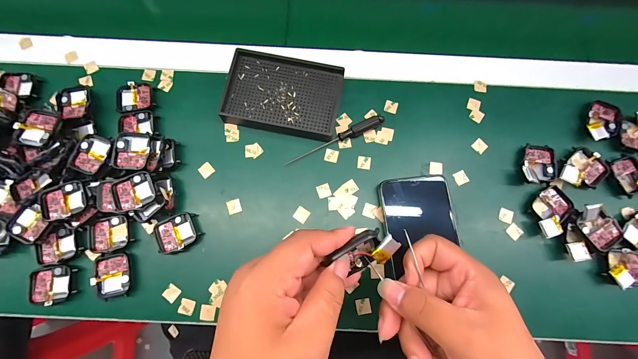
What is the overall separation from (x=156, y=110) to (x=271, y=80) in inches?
5.84

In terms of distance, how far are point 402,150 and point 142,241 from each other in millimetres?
322

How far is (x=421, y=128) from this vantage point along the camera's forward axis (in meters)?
0.347

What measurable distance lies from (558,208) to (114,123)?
0.531 meters

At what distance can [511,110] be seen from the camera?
351 millimetres

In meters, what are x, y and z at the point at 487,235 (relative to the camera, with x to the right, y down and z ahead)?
(0.195, 0.065, 0.320)

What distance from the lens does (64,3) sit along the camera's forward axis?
2.390 feet

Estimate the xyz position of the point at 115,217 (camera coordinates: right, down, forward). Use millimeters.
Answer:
(-228, 43, 311)

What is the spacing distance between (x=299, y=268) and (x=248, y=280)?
0.102 feet

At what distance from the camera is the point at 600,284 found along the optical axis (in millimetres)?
312

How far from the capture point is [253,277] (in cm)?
16.6

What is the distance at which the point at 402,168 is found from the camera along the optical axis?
33.5cm

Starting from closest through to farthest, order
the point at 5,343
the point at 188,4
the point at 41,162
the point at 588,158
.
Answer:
the point at 41,162, the point at 588,158, the point at 5,343, the point at 188,4

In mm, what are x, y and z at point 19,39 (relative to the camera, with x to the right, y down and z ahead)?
(-391, -183, 361)

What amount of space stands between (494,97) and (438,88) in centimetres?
7.1

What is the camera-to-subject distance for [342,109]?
0.348 metres

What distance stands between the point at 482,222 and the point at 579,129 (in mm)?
174

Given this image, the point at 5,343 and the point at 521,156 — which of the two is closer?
the point at 521,156

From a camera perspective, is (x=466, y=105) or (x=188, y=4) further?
(x=188, y=4)

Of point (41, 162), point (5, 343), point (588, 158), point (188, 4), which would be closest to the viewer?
point (41, 162)

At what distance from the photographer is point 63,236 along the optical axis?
307mm

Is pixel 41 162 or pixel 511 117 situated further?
pixel 511 117

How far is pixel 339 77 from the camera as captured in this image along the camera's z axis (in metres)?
0.347
